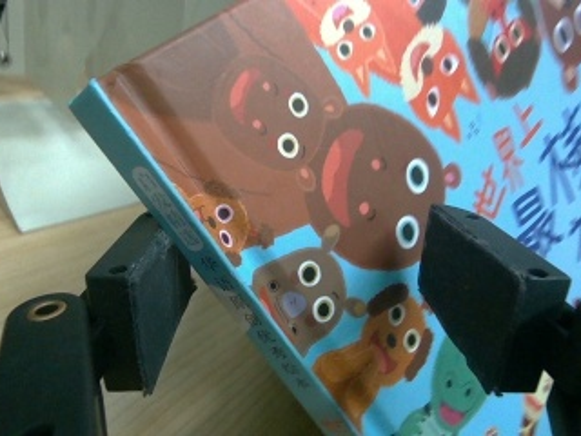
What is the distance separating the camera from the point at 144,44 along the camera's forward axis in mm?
280

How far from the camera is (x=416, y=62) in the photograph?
109 millimetres

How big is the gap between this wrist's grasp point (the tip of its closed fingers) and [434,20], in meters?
0.07

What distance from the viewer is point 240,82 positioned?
0.09 metres

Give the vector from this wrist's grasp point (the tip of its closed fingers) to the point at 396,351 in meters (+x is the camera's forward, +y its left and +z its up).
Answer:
(0.005, -0.028, -0.032)

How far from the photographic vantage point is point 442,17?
0.12 metres

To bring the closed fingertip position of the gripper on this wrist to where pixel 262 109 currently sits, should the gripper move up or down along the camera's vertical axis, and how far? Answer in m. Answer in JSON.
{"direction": "up", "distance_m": 0.032}

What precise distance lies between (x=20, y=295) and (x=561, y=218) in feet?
0.81

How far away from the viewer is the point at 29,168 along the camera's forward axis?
0.816 feet

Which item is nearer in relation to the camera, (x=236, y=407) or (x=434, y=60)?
(x=434, y=60)

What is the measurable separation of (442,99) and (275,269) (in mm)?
71

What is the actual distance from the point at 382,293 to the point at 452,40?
7.7 centimetres

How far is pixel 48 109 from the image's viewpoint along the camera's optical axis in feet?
0.99

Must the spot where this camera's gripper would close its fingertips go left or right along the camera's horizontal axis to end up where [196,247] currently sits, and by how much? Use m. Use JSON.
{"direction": "left", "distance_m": 0.024}

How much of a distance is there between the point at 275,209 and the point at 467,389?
98 mm

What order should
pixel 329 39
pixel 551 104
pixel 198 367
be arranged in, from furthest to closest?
1. pixel 198 367
2. pixel 551 104
3. pixel 329 39

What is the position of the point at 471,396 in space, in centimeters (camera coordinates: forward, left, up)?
(13.6, -6.1, -6.1)

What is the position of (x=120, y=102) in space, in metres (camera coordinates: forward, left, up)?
(0.072, 0.032, 0.022)

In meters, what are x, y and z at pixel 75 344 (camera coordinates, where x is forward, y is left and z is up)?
(0.055, 0.031, -0.018)

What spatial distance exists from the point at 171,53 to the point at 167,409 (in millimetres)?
154

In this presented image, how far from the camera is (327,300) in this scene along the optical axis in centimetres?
9.5

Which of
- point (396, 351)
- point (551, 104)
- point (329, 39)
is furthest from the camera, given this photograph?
point (551, 104)

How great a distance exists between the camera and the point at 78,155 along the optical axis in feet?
0.91

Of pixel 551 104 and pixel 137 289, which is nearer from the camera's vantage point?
pixel 137 289

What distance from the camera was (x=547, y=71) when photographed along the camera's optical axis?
16.0 cm

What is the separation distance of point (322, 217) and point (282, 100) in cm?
2.8

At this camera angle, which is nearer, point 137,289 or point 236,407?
point 137,289
